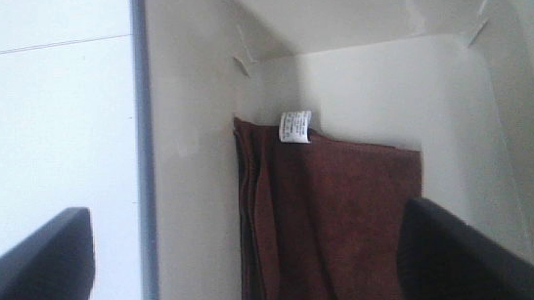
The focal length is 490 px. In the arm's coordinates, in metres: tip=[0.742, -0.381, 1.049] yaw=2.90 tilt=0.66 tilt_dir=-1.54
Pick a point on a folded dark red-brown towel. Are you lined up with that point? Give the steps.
Folded dark red-brown towel: at (330, 236)
Where the gripper would land, going straight down: (305, 243)
Offset right in the picture ≈ 0.019 m
Offset up in the picture ≈ 0.005 m
Picture right, in the arm's axes = (cos(yaw), sin(yaw)) = (cos(2.90), sin(2.90)) = (-0.971, 0.239)
Picture up, in the arm's axes = (-sin(yaw), cos(yaw)) = (-0.239, -0.971)
Move = offset right · picture right + offset up · picture up = 0.019 · (-0.971, 0.239) + 0.005 · (-0.239, -0.971) = (-0.020, 0.000) m
Goal = tip + move = (0.742, -0.381) + (-0.020, 0.000) = (0.722, -0.381) m
Distance to move = √((-0.020)² + 0.000²) = 0.02000 m
Lined up (within 0.02 m)? 0.02000 ≥ 0.02, so no
